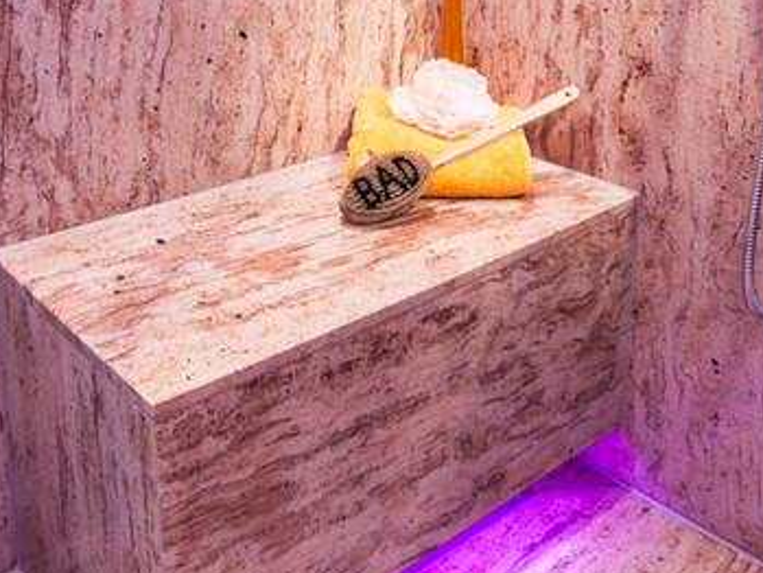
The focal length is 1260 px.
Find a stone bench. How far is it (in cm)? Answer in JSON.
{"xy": [287, 401], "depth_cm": 138.3}
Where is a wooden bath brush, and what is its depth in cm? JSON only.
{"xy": [414, 169], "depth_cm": 167.4}
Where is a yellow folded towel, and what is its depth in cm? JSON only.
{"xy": [460, 173], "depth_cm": 172.4}
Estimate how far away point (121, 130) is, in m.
1.685
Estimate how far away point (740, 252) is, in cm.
165.1
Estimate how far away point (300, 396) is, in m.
1.392
